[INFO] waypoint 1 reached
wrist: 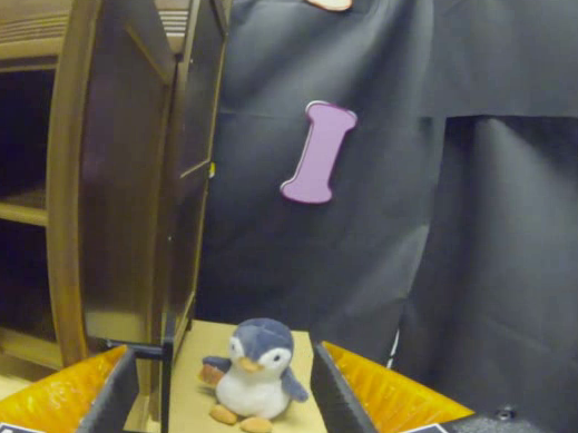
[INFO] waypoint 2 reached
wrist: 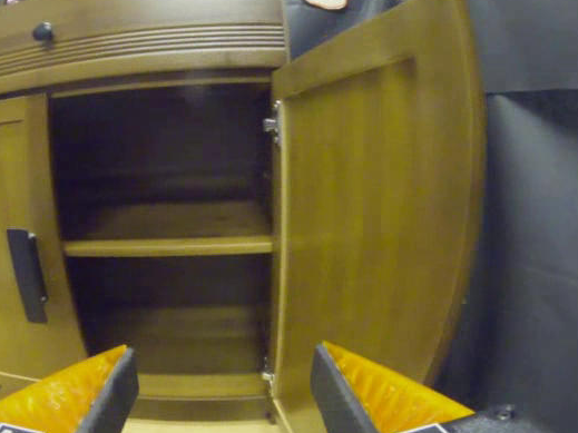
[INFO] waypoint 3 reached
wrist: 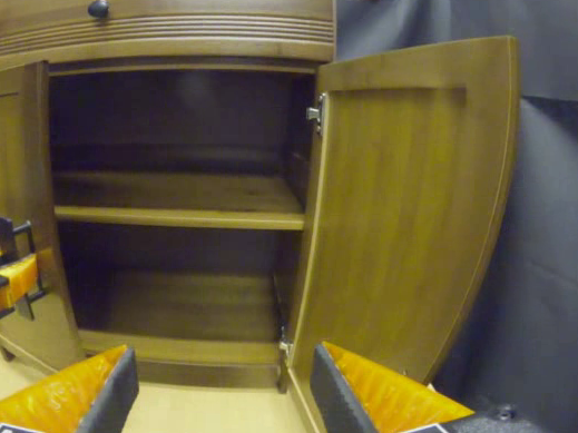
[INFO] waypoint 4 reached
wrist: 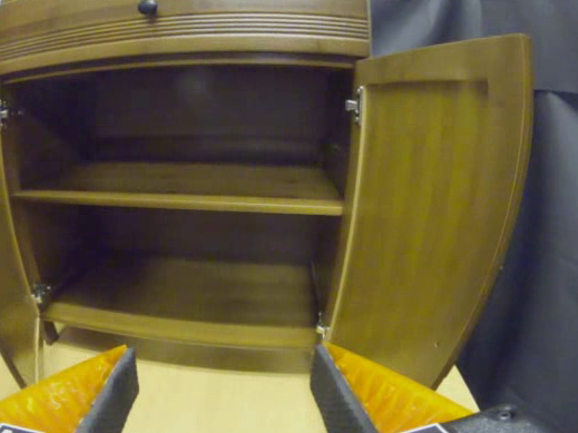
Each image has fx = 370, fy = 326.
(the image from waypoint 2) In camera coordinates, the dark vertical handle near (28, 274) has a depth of 0.34 m.
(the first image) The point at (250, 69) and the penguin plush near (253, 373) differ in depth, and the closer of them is the penguin plush near (253, 373).
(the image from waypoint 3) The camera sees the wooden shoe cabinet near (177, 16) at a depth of 0.34 m.
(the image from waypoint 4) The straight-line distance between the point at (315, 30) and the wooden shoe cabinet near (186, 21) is 0.17 m.
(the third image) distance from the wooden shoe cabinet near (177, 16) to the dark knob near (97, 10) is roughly 0.10 m
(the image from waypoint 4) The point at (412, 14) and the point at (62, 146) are 1.07 m apart.
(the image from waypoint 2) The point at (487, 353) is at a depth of 0.81 m.
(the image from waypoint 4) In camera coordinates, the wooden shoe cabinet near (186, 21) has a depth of 0.38 m.
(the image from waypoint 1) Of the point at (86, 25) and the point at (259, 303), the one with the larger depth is the point at (259, 303).
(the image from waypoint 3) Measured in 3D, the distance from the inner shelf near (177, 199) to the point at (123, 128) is 0.37 m.
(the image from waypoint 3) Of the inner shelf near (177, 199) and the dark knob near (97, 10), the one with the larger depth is the inner shelf.
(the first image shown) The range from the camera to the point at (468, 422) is 0.08 m.
